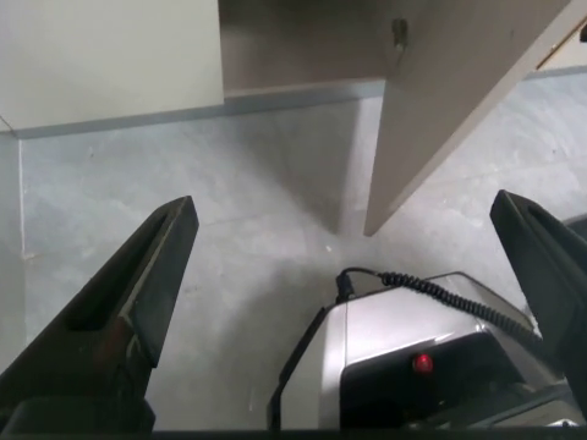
**Question:** What's the 3D distance the point at (188,225) to the point at (558,176)?
**Answer:** around 45in

**Question:** What is the depth value of the point at (188,106)?
**Answer:** around 32in

**Question:** Roughly how far is the point at (188,106) from the point at (390,64) in the actual scene?
**Answer:** around 17in

**Question:** I want to know how far the point at (218,122) is from the camera.
**Answer:** around 37in

**Question:** Depth check: is the point at (390,64) in front of the point at (188,225) from the camera's point of view? Answer yes or no.
**Answer:** no

**Question:** Give me the direct distance from the point at (218,122) to the point at (173,138).
**Answer:** around 4in

